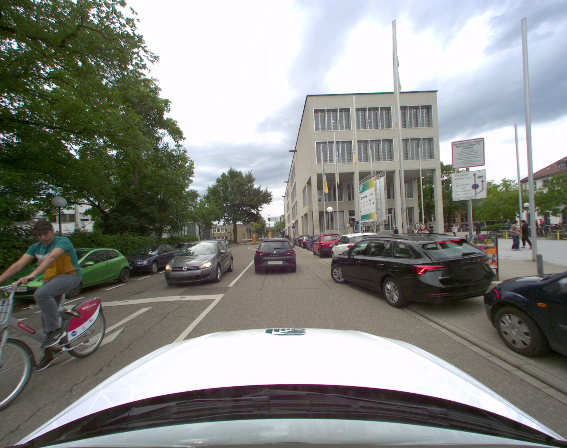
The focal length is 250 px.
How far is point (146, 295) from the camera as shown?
21.5ft

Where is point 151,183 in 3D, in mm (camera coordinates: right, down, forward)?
(-10396, -3105, 19426)

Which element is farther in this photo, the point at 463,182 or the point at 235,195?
the point at 463,182

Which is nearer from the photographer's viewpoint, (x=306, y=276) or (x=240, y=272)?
(x=306, y=276)

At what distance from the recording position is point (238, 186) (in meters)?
56.2

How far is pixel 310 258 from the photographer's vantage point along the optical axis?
15381mm

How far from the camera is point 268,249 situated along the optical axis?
9397 mm

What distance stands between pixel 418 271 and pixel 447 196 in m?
70.4

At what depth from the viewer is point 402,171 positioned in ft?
33.3

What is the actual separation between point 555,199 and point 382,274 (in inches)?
1162

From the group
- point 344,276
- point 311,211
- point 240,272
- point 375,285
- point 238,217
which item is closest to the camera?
point 375,285

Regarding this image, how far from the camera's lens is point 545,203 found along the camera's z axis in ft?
79.1

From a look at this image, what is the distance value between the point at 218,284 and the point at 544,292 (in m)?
7.08

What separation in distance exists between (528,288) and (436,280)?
4.83 ft

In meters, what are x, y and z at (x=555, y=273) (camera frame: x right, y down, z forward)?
(2.86, 0.52, 2.58)

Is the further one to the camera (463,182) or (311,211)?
(463,182)

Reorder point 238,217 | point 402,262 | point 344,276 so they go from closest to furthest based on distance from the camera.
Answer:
point 402,262 → point 344,276 → point 238,217

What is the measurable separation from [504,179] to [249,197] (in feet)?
274

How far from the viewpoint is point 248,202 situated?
180 ft

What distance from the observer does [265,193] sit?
193 ft

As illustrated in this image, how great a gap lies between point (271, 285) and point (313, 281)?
1.37 m

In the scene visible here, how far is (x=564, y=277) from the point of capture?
238 centimetres

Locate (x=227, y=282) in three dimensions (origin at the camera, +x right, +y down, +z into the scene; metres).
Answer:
(-1.82, 1.88, 7.82)
